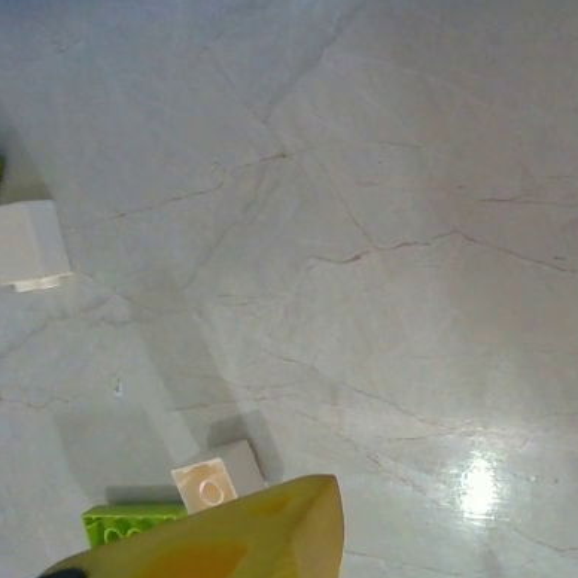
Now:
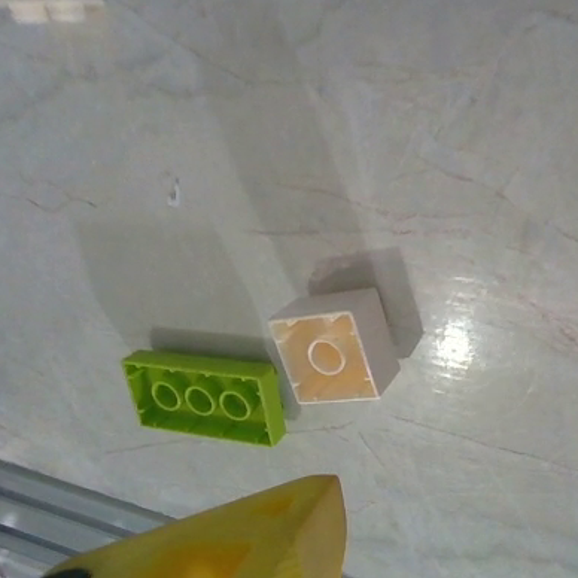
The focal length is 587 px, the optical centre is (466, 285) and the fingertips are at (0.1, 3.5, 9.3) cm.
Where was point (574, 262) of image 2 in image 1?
[365, 408]
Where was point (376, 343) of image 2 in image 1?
[247, 479]
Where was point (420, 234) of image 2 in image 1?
[271, 399]
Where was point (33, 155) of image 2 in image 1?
[28, 372]
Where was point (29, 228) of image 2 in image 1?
[24, 423]
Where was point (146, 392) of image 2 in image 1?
[100, 538]
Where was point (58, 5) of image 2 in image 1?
[43, 280]
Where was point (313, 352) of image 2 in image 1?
[203, 490]
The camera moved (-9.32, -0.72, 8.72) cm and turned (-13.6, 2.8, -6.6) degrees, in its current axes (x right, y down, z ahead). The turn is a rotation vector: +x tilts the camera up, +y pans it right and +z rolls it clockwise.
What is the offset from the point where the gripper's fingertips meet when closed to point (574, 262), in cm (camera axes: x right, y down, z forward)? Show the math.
In image 1: (365, 408)
Lens distortion: small
With the camera's turn undone = (365, 408) rotated by (13.6, -2.8, 6.6) degrees = (332, 254)
Shift in x = 332 - 574 = -242 px
Pixels from centre = 332 - 466 = -134 px
Depth = (focal length · move right - pixels from centre · move ahead) / shift = (587 · (-9.32) - (-134) · 8.72) / (-242) = (-5470.84 - (-1168.48)) / (-242) = -4302.36 / (-242) = 17.8 cm
Right of the camera = (x - centre x) · depth / focal length = (574 - 466) · 17.8 / 587 = 3.3 cm
Down from the camera = (y - centre y) · depth / focal length = (262 - 285) · 17.8 / 587 = -0.7 cm
From the fingertips = (right, down, depth) - fingertips = (3.3, -0.7, 17.8) - (0.1, 3.5, 9.3) = (3.2, -4.2, 8.5) cm
Is that point where the fingertips would close? no
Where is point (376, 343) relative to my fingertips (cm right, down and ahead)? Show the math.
In image 1: (247, 479)
Lens distortion: small
With the camera's turn undone = (247, 479) rotated by (13.6, -2.8, 6.6) degrees = (211, 309)
Shift in x = 211 - 376 = -165 px
Pixels from centre = 211 - 466 = -255 px
Depth = (focal length · move right - pixels from centre · move ahead) / shift = (587 · (-9.32) - (-255) · 8.72) / (-165) = (-5470.84 - (-2223.6)) / (-165) = -3247.24 / (-165) = 19.7 cm
Right of the camera = (x - centre x) · depth / focal length = (376 - 466) · 19.7 / 587 = -3.0 cm
Down from the camera = (y - centre y) · depth / focal length = (343 - 285) · 19.7 / 587 = 1.9 cm
From the fingertips = (right, down, depth) - fingertips = (-3.0, 1.9, 19.7) - (0.1, 3.5, 9.3) = (-3.1, -1.6, 10.4) cm
Is that point where the fingertips would close? no
